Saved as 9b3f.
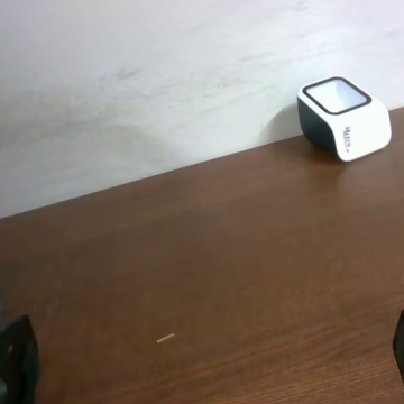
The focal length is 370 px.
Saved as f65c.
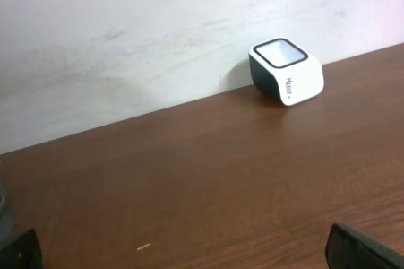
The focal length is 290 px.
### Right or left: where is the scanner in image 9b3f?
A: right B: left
A: right

